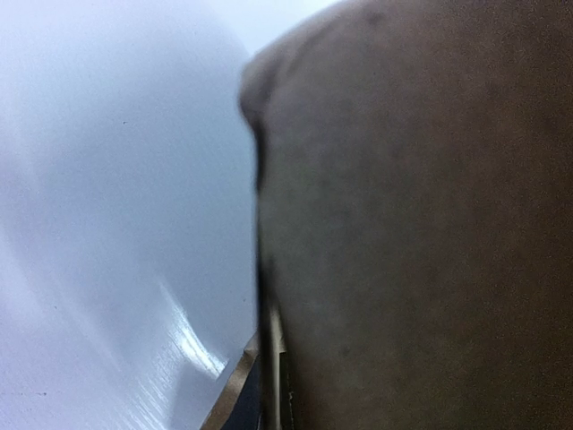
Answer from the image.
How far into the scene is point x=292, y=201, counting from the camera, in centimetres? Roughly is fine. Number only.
12
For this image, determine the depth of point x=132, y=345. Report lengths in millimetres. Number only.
124
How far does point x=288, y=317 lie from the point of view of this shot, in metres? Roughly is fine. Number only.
0.11
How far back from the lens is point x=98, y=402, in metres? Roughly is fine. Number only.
0.11
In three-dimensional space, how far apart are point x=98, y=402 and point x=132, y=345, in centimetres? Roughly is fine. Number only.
4
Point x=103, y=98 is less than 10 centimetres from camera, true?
no
